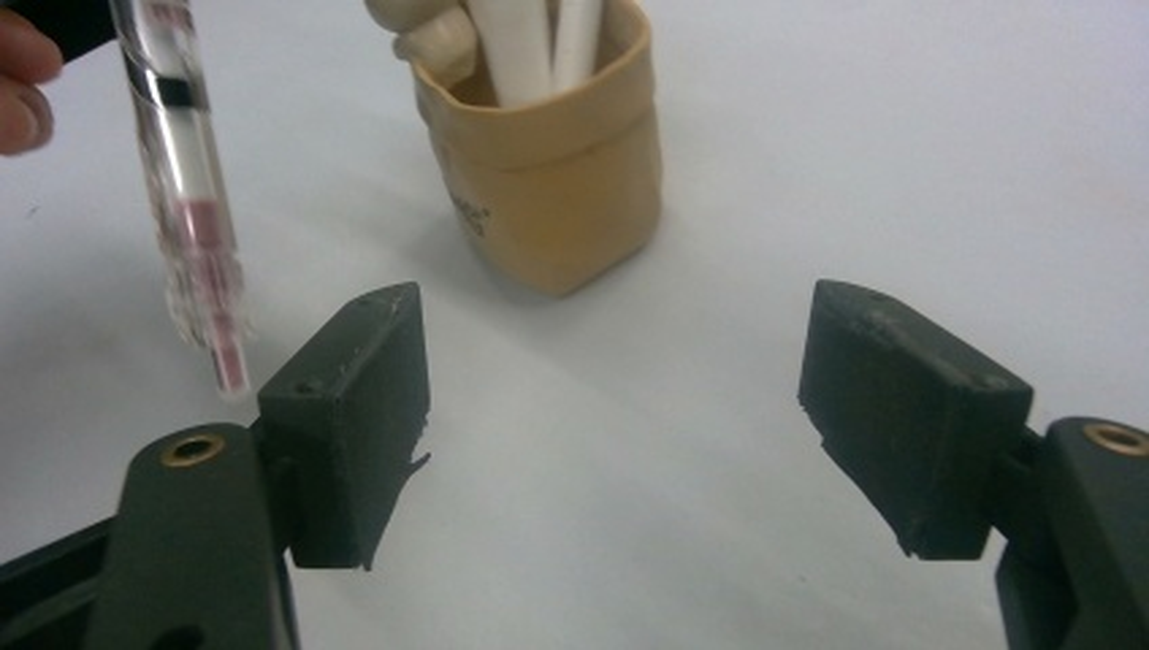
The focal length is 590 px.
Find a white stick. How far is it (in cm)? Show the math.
Pixel: (524, 85)
Opposite edges: (487, 55), (548, 47)
Size in the image = sqrt((548 - 487)^2 + (55 - 47)^2) = 62 px
True size: about 1.9 cm
Depth = focal length * true size / size in the image = 590 * 1.9 / 62 = 18.1 cm
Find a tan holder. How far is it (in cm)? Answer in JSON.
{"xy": [548, 163], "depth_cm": 16.3}
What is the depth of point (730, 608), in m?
0.142
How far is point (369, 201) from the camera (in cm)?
25.6
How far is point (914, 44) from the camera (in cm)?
26.3
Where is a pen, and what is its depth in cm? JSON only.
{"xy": [153, 74], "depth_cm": 10.4}
